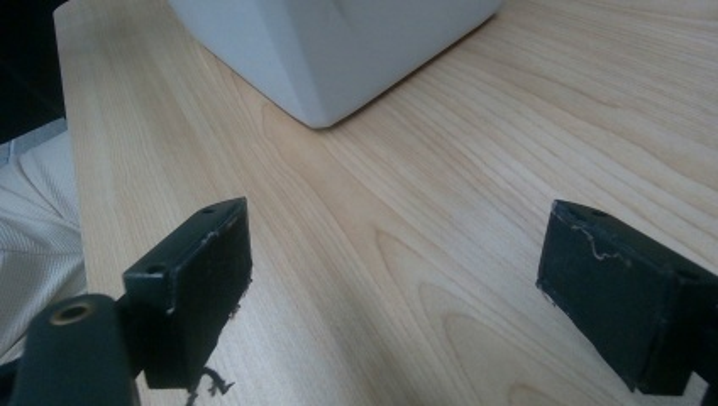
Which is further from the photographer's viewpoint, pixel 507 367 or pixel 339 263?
pixel 339 263

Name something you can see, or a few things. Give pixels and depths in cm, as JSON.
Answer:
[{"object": "box", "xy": [322, 58], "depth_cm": 17.1}]

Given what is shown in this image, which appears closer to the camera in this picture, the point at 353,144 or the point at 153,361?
the point at 153,361

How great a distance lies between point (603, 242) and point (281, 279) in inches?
4.69

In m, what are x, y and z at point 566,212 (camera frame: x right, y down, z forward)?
(0.048, 0.002, 0.085)

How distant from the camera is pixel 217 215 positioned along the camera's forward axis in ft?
0.28

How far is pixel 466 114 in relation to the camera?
0.633ft

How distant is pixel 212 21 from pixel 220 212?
6.95 inches

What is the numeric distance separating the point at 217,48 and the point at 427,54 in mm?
142

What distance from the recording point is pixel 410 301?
0.14 m

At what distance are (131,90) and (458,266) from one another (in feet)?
0.93

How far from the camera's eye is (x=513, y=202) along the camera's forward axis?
0.16 meters

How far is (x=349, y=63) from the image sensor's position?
182 millimetres

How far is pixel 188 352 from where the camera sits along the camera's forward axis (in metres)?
0.07

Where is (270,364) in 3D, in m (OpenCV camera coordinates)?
(-0.033, 0.060, 0.136)

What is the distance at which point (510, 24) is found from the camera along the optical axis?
234mm

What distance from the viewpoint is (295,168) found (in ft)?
0.64

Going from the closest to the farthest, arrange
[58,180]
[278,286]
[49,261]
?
[278,286] < [49,261] < [58,180]
